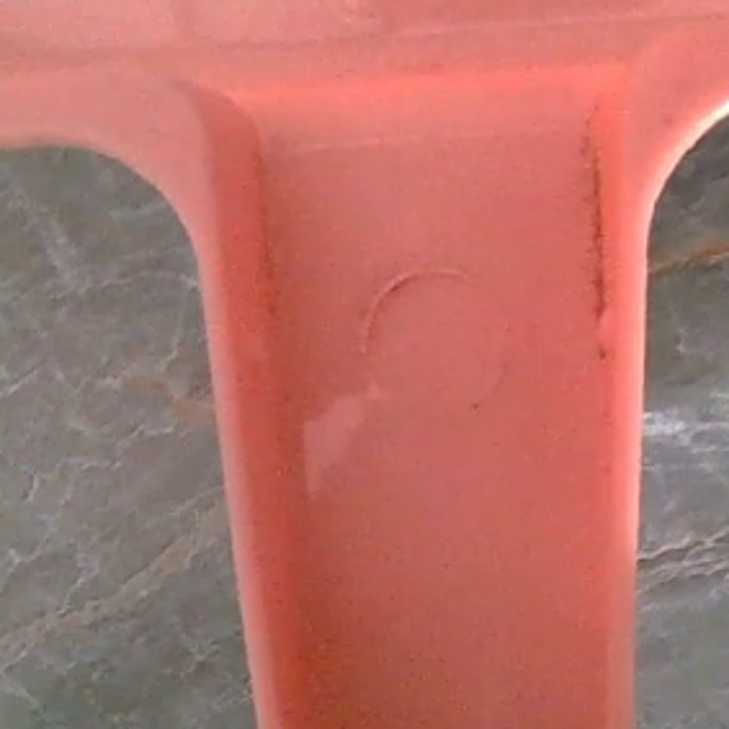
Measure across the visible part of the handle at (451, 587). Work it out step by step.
Real span ≈ 2.5 cm
Opposite edges: (243, 587), (632, 587)
Span in the image = 632 − 243 = 389 px
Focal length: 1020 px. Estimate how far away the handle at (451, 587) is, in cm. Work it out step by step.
Distance = focal length × real span ÷ span in the image = 1020 × 2.5 ÷ 389 = 6.6 cm
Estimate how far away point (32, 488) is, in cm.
16.6
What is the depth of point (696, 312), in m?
0.139
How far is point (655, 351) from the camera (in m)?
0.142
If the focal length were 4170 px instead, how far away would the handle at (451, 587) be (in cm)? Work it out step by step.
Distance = focal length × real span ÷ span in the image = 4170 × 2.5 ÷ 389 = 26.8 cm
